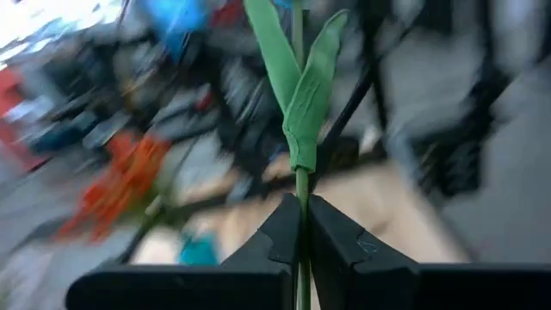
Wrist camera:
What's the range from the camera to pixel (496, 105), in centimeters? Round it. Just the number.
65

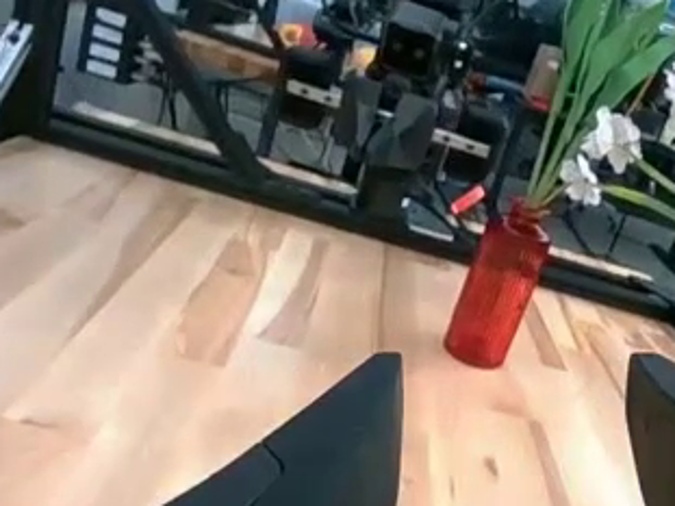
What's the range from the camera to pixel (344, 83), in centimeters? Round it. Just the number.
58

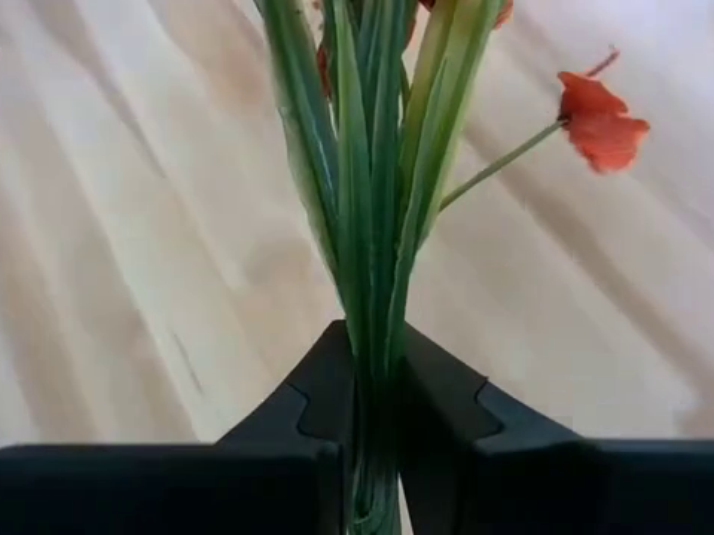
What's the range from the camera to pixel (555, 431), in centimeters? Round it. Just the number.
6

